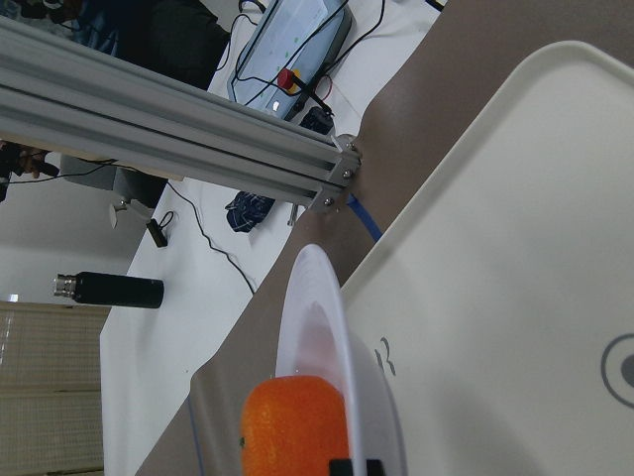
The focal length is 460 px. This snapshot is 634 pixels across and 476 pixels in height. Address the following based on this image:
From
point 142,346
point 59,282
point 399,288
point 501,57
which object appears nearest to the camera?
point 501,57

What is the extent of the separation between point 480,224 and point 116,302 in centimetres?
95.3

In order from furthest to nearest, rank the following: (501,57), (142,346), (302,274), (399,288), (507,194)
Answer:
(142,346) → (399,288) → (501,57) → (507,194) → (302,274)

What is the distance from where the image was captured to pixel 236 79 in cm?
88.4

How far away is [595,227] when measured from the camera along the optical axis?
0.250 metres

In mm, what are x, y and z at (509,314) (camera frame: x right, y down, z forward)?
(118, 48, 281)

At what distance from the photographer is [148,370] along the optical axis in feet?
3.613

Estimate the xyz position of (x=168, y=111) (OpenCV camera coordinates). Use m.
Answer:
(-0.107, -0.089, 0.328)

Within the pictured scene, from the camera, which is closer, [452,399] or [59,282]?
[452,399]

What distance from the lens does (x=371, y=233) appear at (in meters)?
0.392

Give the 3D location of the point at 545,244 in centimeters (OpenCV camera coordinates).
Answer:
(13.4, 0.5, 27.1)

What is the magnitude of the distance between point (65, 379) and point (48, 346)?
177 millimetres

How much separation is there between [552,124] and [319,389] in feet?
0.699

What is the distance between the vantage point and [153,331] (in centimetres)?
112.0

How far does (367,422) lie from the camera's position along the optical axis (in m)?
0.147

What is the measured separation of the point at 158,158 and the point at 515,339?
0.905ft

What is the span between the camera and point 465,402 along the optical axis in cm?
29.6

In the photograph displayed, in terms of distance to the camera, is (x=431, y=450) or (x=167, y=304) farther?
(x=167, y=304)

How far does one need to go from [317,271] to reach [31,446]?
1876 mm

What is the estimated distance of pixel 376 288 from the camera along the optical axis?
37.7cm

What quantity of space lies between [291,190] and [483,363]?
216 mm

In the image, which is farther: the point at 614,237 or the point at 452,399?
the point at 452,399

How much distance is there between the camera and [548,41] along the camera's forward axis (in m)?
0.292
